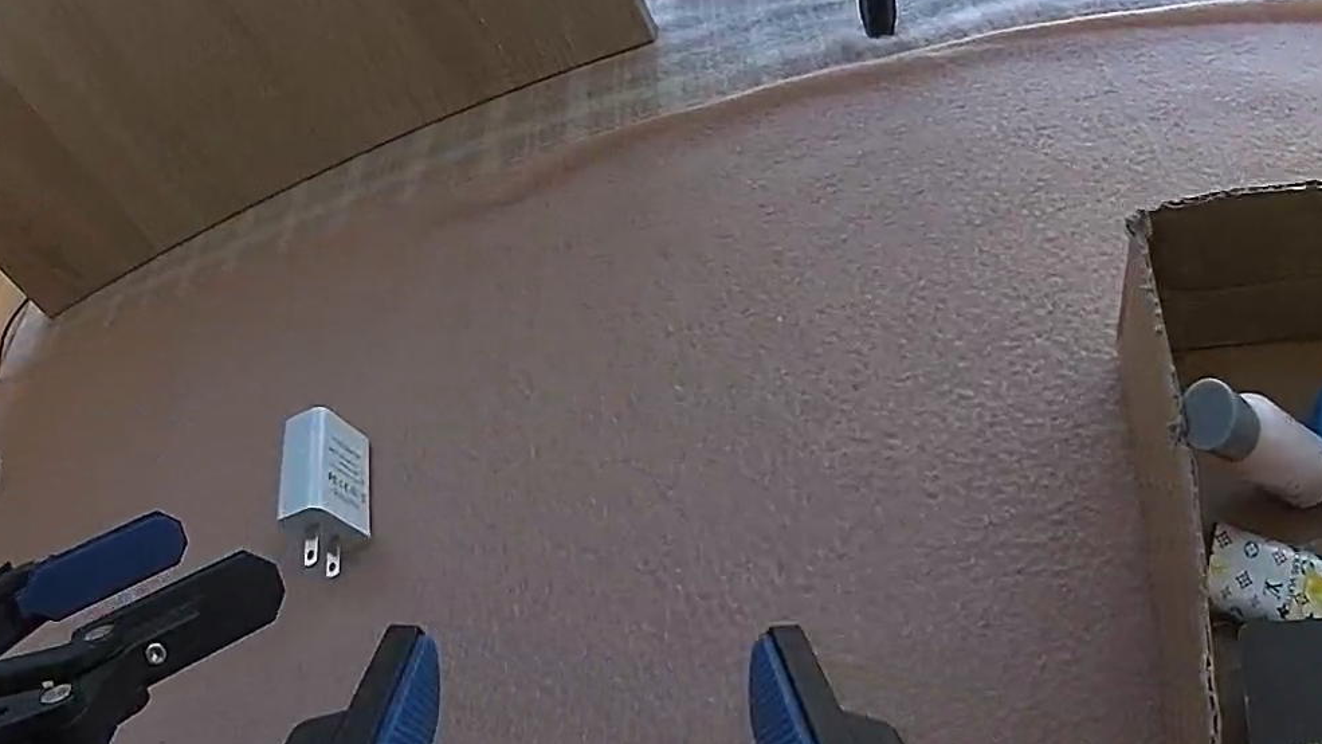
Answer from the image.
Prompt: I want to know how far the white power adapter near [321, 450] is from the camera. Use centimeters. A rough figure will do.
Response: 30 cm

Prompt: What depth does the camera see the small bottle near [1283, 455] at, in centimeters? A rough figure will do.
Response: 14 cm

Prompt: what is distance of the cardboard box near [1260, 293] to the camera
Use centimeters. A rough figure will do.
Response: 18 cm

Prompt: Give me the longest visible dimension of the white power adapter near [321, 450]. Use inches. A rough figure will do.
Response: 3 in

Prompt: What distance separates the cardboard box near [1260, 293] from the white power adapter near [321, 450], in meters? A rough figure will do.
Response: 0.32 m

